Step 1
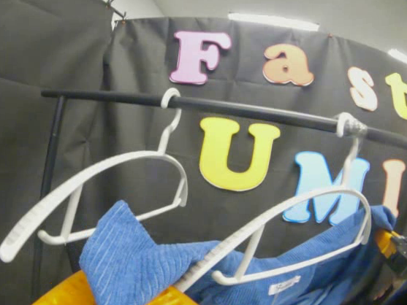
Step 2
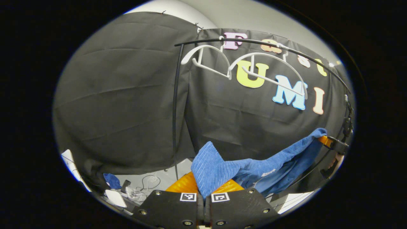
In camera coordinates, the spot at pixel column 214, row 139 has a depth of 104.8 cm.
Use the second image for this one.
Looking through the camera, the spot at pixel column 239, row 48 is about 82.5 cm away.
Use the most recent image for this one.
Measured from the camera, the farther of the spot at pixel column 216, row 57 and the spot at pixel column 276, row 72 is the spot at pixel column 216, row 57.
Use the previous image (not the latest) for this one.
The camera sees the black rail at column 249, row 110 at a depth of 28.7 cm.
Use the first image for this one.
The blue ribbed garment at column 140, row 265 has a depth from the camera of 9.6 cm.
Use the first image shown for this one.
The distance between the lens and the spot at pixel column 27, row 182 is 68.3 cm.
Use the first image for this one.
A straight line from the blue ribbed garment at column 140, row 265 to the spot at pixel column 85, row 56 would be 117.2 cm long.
